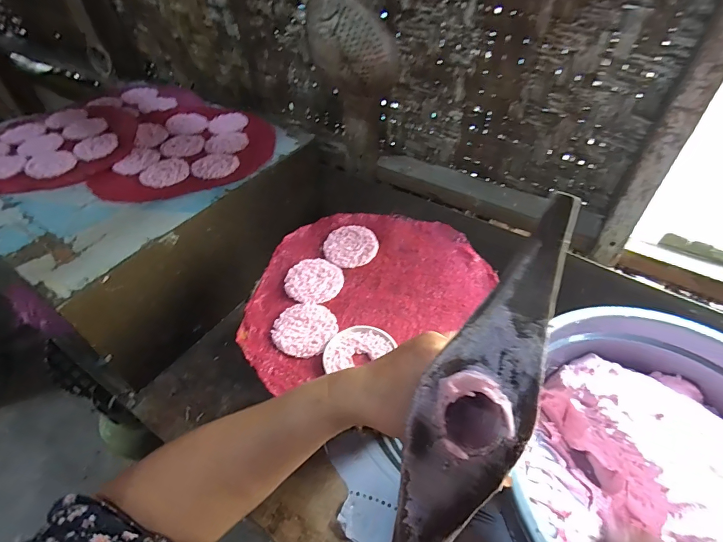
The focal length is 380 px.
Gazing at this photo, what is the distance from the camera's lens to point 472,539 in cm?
50.6

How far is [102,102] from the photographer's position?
33.81 inches

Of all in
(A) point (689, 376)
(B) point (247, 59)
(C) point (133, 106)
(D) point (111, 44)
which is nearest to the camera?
(A) point (689, 376)

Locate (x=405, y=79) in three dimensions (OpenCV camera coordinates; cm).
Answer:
(9.2, -40.3, 80.3)

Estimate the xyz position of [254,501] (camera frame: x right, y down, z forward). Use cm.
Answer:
(-8.0, 17.3, 28.6)

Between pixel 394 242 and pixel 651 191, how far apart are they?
15.43 inches

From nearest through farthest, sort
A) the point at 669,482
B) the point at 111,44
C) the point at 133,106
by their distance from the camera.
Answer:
1. the point at 669,482
2. the point at 133,106
3. the point at 111,44

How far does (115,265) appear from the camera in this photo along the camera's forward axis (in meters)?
0.533

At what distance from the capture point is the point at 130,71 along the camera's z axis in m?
1.231

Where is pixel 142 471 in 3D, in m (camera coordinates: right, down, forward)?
(-0.155, 0.142, 0.271)

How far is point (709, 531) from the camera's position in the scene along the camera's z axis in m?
0.434

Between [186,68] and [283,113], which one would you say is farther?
[186,68]

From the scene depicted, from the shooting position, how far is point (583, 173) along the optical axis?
709mm

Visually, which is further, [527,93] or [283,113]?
[283,113]

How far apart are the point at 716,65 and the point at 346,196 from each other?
677mm

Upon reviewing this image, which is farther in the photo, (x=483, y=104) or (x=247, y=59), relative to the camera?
(x=247, y=59)

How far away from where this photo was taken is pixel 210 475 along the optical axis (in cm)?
25.9

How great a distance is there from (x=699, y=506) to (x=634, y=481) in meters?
0.071

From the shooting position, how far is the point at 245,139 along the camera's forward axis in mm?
762

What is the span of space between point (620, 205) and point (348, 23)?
1.698 feet

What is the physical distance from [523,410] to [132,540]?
248mm

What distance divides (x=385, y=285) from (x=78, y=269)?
42.6 centimetres

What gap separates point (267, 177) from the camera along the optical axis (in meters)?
0.699
